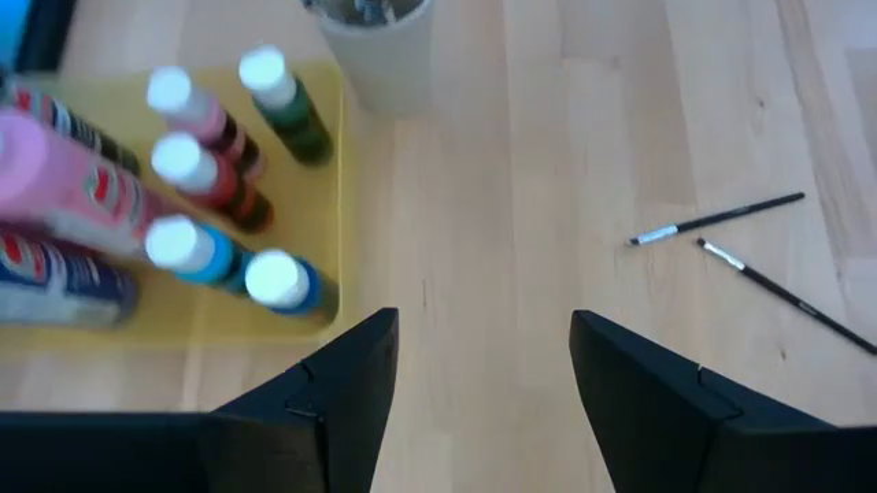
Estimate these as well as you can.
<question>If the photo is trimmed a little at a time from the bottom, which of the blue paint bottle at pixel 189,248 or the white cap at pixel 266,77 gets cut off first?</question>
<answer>The blue paint bottle</answer>
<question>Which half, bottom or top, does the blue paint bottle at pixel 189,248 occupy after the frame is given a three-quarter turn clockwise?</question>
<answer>Bottom</answer>
